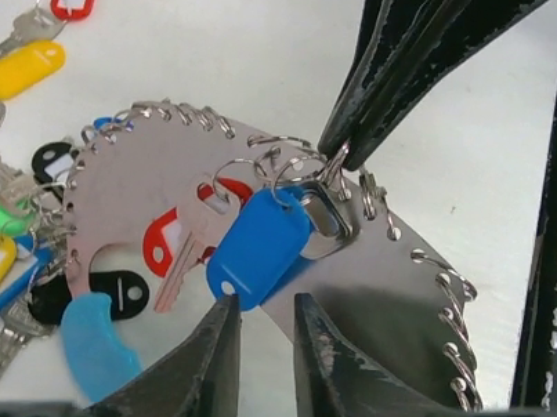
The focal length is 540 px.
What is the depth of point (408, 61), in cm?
12.6
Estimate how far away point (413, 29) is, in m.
0.120
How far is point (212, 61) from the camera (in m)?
0.296
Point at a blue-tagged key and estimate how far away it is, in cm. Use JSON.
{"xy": [263, 247], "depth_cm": 16.0}
